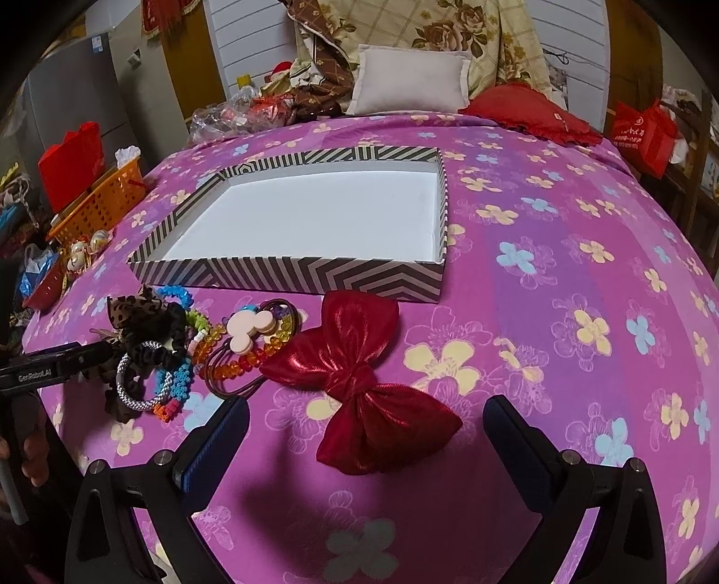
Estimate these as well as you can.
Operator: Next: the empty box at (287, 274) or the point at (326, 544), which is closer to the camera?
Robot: point at (326, 544)
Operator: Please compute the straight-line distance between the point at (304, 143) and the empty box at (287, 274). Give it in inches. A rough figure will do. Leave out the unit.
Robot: 16
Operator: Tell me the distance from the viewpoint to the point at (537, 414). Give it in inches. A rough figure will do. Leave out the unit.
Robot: 5
